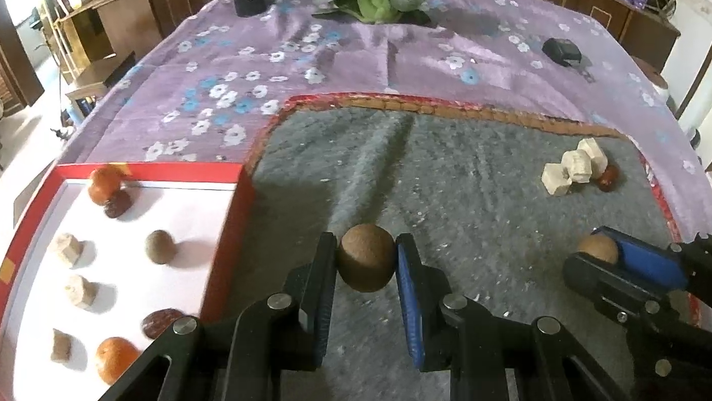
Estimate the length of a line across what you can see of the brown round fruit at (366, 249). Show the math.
Actual size: about 2.6 cm
Edge pixels: (366, 223), (366, 292)
Size in the image = 292 - 223 = 69 px
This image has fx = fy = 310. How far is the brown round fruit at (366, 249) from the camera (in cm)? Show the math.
Depth = focal length * actual size / size in the image = 310 * 2.6 / 69 = 11.7 cm
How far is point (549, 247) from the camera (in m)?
0.195
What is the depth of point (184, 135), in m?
0.279
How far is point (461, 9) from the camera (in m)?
0.474
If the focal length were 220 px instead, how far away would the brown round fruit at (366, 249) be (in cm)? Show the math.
Depth = focal length * actual size / size in the image = 220 * 2.6 / 69 = 8.3 cm
